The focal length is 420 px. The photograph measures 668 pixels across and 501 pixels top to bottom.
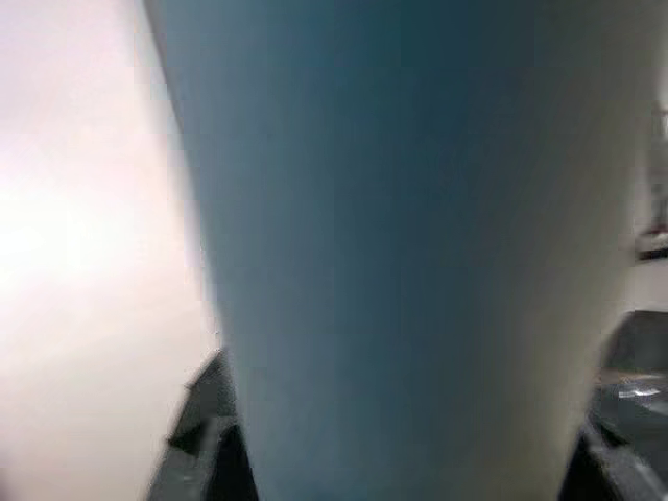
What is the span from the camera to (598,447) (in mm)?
63

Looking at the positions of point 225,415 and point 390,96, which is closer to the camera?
point 390,96

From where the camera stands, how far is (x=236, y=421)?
6.5 cm

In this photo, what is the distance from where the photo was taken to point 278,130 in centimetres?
4.7

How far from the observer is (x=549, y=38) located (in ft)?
0.140

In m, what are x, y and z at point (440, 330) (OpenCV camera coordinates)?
(0.013, 0.010, 0.050)

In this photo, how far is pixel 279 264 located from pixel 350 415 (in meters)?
0.022

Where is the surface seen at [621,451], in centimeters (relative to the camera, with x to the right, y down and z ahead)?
(4.2, 2.9, 6.2)

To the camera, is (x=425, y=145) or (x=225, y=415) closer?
(x=425, y=145)

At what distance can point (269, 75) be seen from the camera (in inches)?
1.78

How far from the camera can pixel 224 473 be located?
62 millimetres

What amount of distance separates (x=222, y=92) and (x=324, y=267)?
2.3 centimetres

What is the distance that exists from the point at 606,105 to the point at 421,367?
37 millimetres

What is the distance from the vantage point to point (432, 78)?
0.043 metres

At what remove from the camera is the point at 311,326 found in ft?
0.173

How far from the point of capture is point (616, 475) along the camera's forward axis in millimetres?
60

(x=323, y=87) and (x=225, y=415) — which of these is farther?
(x=225, y=415)

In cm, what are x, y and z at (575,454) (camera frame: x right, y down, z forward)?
(3.6, 3.1, 6.3)
